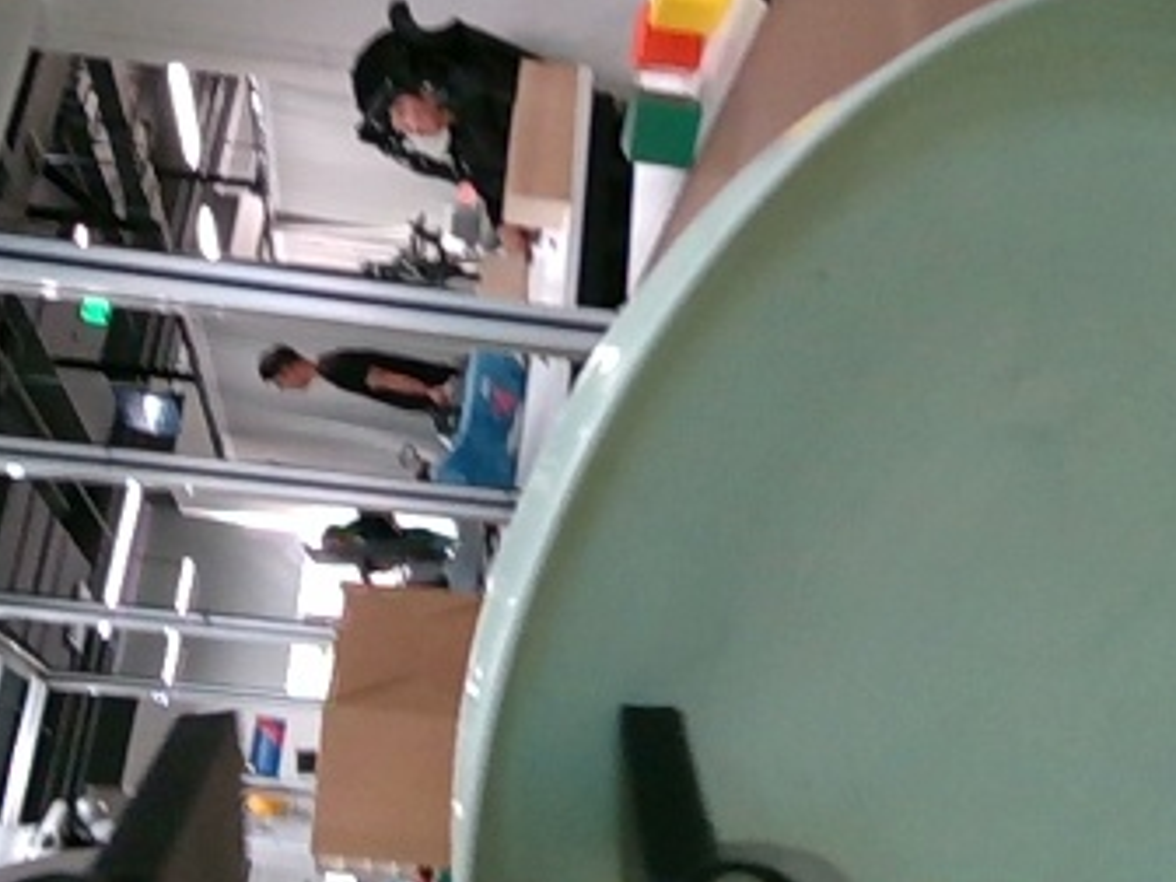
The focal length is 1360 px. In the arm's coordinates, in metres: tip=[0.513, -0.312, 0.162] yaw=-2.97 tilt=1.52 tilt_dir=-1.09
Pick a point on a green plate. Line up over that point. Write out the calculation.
Green plate: at (1065, 530)
Going straight down, the gripper lands at: (764, 811)
Offset right in the image ≈ 0.028 m
Offset up in the image ≈ 0.028 m
Image right, in the arm's axes = (cos(yaw), sin(yaw)) = (cos(-2.97), sin(-2.97)) = (-0.985, -0.171)
Image up, in the arm's axes = (-sin(yaw), cos(yaw)) = (0.171, -0.985)
Move = offset right × image right + offset up × image up = 0.028 × (-0.985, -0.171) + 0.028 × (0.171, -0.985) = (-0.023, -0.032) m
New position = tip + move = (0.513, -0.312) + (-0.023, -0.032) = (0.490, -0.344) m
Distance to move = √((-0.023)² + (-0.032)²) = 0.039 m
Lined up before the move (within 0.02 m)? 0.039 ≥ 0.02, so no
